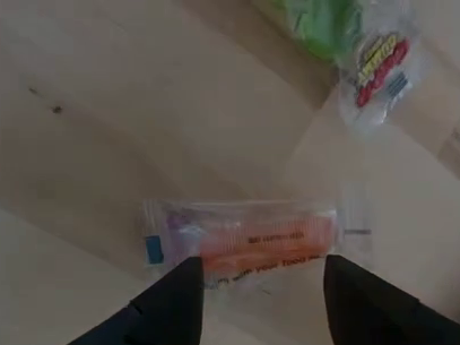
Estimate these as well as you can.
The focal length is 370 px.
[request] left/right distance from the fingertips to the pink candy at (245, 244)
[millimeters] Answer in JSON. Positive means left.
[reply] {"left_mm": 2}
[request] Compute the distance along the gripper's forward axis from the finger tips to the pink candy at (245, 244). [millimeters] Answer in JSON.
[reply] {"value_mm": 19}
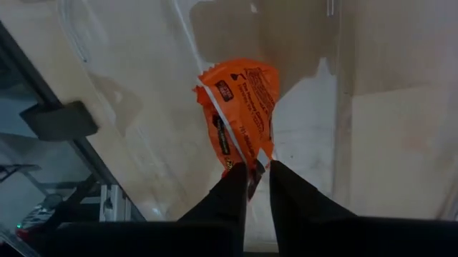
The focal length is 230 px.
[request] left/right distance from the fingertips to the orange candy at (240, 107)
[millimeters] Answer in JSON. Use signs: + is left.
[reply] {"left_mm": 7}
